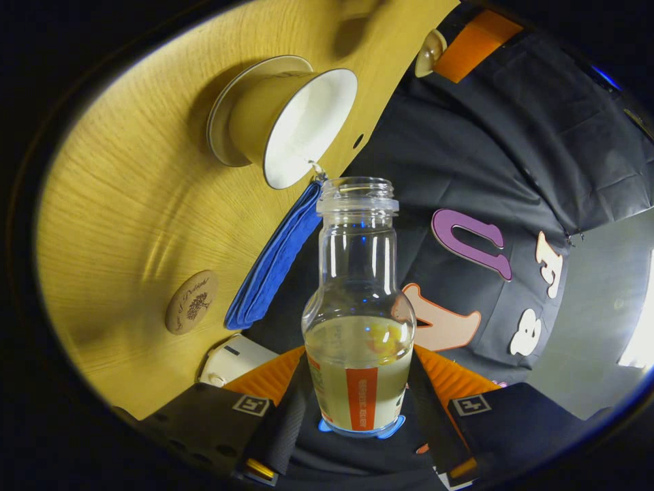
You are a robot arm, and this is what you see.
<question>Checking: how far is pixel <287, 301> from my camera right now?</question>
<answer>roughly 59.6 centimeters</answer>
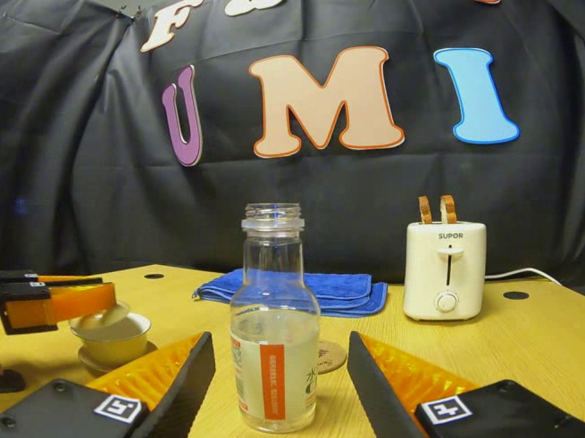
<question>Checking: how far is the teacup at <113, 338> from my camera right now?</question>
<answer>roughly 22.0 centimeters</answer>
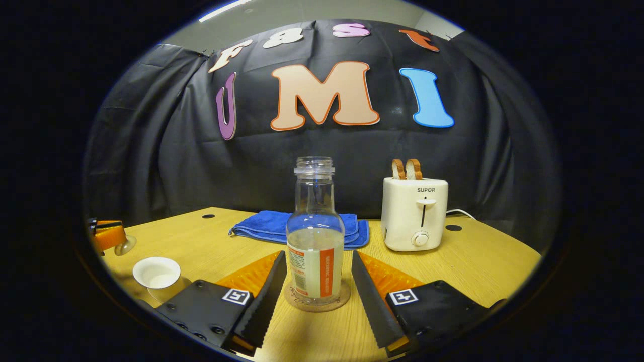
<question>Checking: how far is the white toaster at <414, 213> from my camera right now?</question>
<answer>roughly 27.1 centimeters</answer>
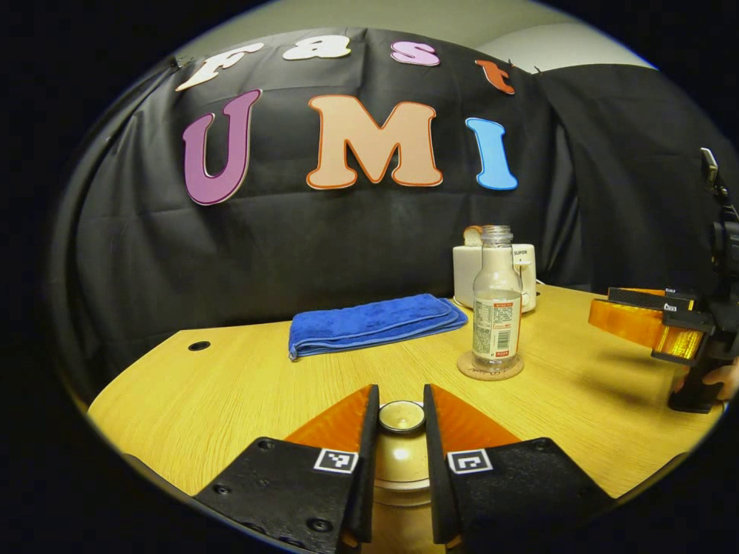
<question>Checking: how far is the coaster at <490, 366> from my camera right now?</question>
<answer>roughly 24.2 centimeters</answer>
